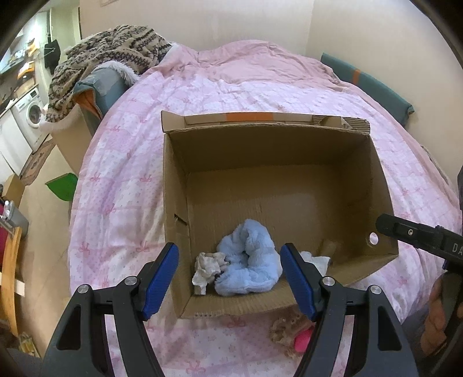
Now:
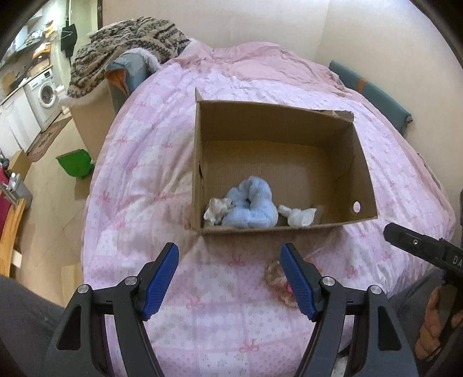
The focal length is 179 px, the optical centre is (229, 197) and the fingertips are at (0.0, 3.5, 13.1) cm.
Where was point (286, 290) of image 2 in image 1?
[293, 347]
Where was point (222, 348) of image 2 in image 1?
out of view
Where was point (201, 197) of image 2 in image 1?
[188, 252]
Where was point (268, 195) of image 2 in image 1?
[270, 249]
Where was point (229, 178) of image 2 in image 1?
[221, 221]
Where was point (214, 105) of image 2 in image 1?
[188, 134]
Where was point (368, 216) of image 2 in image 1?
[389, 253]
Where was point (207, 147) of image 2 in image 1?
[191, 181]
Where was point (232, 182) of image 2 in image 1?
[224, 226]
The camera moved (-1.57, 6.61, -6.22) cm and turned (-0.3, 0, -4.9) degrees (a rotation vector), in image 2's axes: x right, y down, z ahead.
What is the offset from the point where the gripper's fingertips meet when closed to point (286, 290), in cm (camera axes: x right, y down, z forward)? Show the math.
Match in image 1: (293, 347)
Lens distortion: too large to triangulate
Depth by eye ≈ 22.3 cm
Right of the camera ≈ 8.2 cm
Down from the camera ≈ 13.4 cm
Offset = (right, down, depth) − fingertips = (8.2, 13.4, 22.3) − (0.0, 3.5, 13.1) = (8.2, 9.9, 9.2) cm
Between the fingers? no
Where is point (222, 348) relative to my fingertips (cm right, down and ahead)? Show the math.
Match in image 1: out of view, so can't triangulate
Depth by eye ≈ 16.6 cm
Right of the camera ≈ -0.9 cm
Down from the camera ≈ 19.1 cm
Offset = (right, down, depth) − fingertips = (-0.9, 19.1, 16.6) − (0.0, 3.5, 13.1) = (-0.9, 15.6, 3.5) cm
Between the fingers? no
